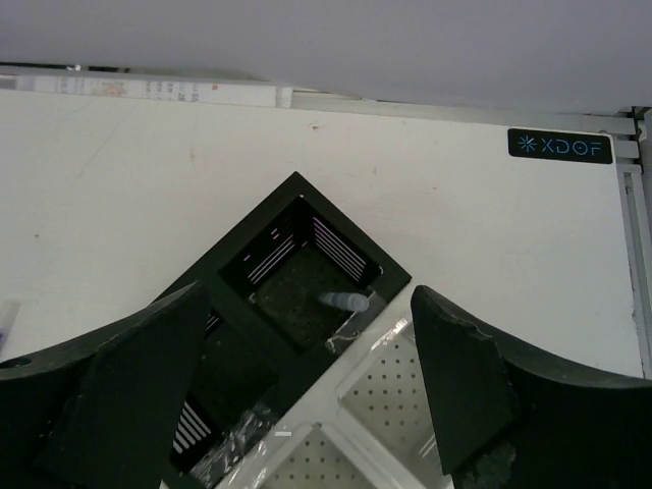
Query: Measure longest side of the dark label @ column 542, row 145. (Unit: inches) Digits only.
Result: 4
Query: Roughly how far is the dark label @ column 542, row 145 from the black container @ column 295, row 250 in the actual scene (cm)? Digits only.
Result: 29
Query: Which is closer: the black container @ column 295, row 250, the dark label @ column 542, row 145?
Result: black container
